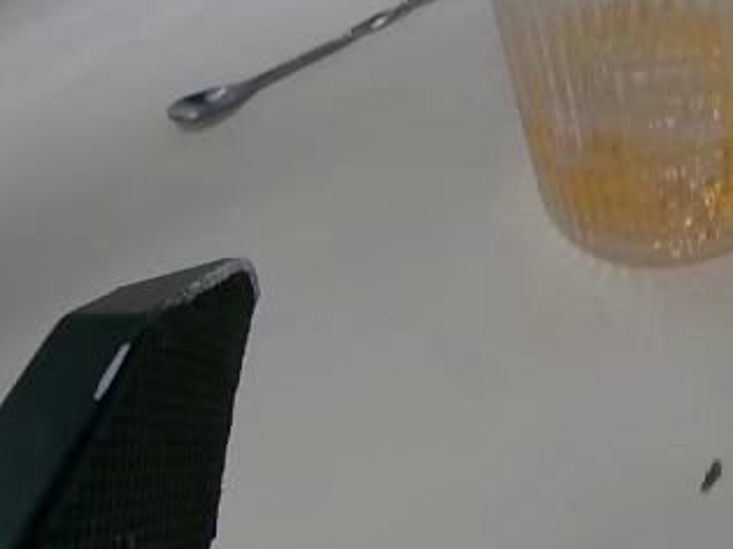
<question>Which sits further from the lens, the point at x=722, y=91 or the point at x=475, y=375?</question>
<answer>The point at x=475, y=375</answer>
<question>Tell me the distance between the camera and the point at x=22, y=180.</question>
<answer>32.0 centimetres</answer>
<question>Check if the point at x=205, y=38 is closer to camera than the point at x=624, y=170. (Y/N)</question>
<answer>N</answer>
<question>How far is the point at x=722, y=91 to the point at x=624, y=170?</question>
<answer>2.9 centimetres</answer>
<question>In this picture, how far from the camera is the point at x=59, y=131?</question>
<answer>33.1 centimetres</answer>
